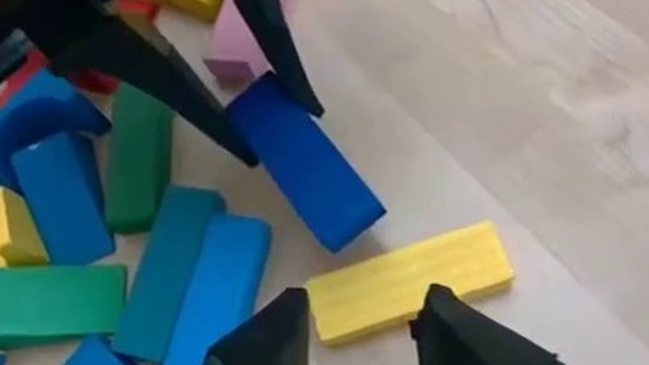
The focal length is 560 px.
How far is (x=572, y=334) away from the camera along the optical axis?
193 millimetres

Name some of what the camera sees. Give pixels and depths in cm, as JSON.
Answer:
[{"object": "blocks", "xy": [176, 271], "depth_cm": 22.1}]

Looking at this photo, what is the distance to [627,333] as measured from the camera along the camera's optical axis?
0.622 ft

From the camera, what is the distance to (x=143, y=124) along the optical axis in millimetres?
258

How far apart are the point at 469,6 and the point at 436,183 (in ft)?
0.30

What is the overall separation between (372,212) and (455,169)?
60 millimetres

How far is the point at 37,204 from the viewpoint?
9.84 inches

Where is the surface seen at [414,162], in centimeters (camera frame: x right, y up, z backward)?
(3.7, 0.8, -23.4)

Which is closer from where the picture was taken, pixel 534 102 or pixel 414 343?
pixel 414 343

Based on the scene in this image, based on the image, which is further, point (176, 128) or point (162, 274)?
point (176, 128)

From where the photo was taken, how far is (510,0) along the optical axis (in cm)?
25.9

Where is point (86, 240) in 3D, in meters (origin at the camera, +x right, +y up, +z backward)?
(-0.105, -0.026, -0.245)

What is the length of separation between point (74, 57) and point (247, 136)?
0.06 metres

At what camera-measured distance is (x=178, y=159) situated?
26.0cm

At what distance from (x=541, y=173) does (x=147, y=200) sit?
0.535 ft

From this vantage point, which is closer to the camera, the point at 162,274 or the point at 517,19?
the point at 162,274

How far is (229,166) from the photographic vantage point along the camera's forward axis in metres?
0.25

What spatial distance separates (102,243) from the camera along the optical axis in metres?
0.24
